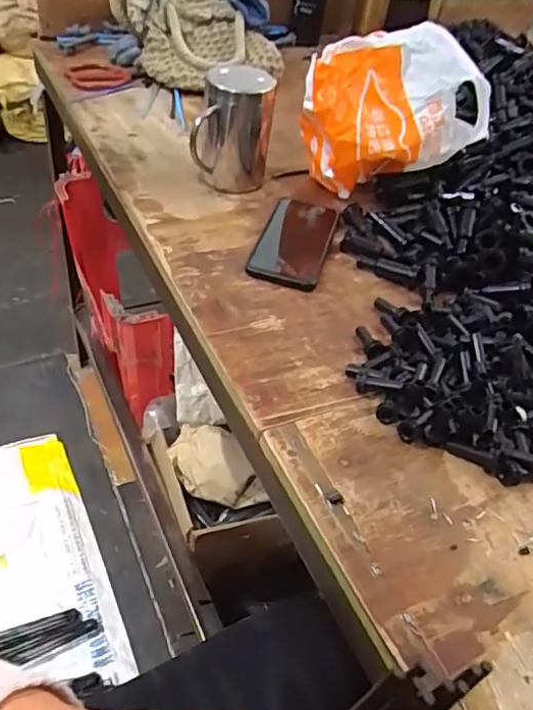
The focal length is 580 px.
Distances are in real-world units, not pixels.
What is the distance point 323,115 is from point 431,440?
1.258 feet

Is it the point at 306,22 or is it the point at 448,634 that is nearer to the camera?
the point at 448,634

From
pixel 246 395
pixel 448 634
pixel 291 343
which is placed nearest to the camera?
pixel 448 634

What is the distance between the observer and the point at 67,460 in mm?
1220

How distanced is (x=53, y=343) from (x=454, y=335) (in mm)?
1124

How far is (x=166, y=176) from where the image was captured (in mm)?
723

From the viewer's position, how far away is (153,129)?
80.2 cm

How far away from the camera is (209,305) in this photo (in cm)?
55.3

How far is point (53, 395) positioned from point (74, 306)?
22.1 centimetres

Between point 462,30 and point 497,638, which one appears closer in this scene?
point 497,638

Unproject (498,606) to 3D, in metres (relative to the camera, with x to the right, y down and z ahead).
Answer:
(0.150, 0.163, 0.369)

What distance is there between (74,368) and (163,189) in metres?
0.809

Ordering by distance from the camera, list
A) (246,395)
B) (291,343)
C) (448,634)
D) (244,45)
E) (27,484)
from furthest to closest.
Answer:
1. (27,484)
2. (244,45)
3. (291,343)
4. (246,395)
5. (448,634)

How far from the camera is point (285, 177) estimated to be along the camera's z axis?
0.745 metres

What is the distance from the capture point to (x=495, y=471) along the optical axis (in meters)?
0.442

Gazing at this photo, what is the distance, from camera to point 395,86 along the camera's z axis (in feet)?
2.177

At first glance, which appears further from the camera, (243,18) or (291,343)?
(243,18)

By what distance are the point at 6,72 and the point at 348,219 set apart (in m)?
1.759

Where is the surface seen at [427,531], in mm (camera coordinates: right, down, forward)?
(113, 124, 404)

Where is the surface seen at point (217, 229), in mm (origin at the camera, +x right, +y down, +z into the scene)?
(-54, -136, 638)

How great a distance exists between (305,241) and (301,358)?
0.281 metres

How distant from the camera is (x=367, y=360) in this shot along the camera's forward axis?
51.4 centimetres

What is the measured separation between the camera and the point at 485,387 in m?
0.480
